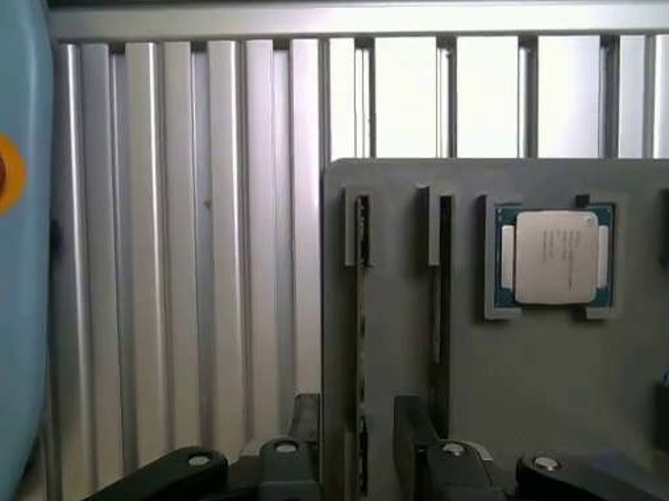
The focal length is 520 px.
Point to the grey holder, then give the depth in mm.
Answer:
[551, 379], 252 mm

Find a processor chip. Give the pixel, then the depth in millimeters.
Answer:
[556, 257], 237 millimeters

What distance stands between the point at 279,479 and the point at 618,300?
8.03 inches

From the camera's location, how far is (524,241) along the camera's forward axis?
0.775 ft

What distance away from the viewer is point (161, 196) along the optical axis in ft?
0.832

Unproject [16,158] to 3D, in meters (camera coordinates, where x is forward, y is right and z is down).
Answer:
(0.208, -0.131, -0.038)

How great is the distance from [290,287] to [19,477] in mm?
149

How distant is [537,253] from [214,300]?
0.507 feet

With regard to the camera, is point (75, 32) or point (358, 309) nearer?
point (358, 309)

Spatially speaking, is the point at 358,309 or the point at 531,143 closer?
the point at 358,309

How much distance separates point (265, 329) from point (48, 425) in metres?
0.121

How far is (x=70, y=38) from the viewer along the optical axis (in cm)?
24.8

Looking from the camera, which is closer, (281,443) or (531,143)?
(281,443)

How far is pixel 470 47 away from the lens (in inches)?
10.05

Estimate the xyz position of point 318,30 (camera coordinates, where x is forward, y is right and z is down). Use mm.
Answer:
(252, -8, -106)

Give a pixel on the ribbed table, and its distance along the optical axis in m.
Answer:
[198, 234], 0.256 m

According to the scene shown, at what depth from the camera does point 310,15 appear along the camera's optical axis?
25.3 centimetres

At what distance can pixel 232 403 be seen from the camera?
0.836ft

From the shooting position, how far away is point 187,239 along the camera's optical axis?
25.3cm

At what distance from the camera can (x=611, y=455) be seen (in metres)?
0.254

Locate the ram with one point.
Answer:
(356,291)
